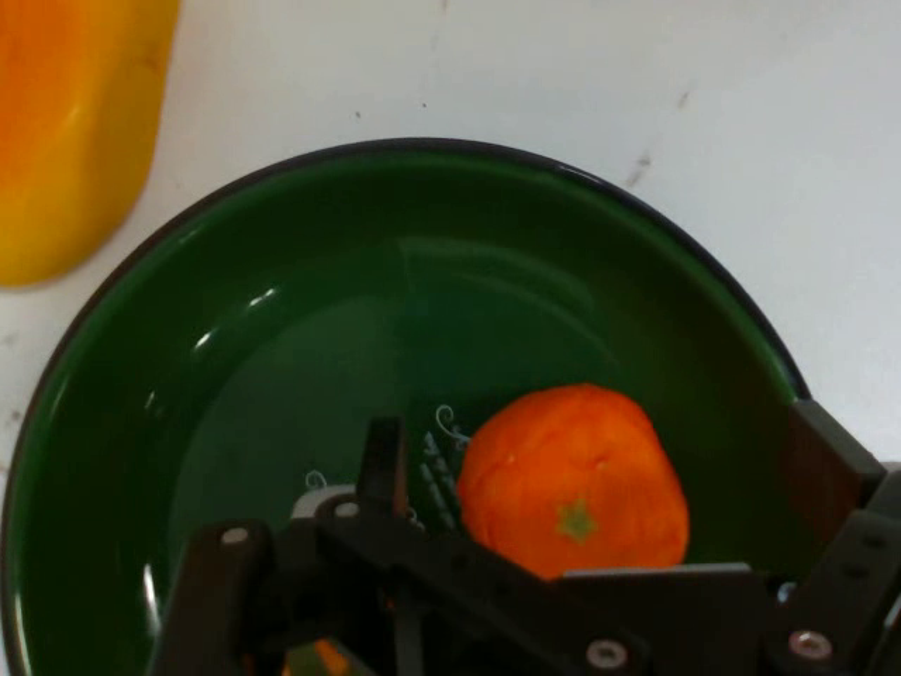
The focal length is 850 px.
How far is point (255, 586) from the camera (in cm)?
12.0
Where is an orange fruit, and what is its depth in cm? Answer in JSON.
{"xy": [576, 480], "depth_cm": 21.2}
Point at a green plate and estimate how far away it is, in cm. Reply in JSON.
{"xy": [213, 296], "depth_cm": 24.5}
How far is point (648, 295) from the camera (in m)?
0.234
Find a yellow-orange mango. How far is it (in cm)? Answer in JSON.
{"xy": [69, 127], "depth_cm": 22.4}
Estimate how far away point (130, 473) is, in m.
0.245
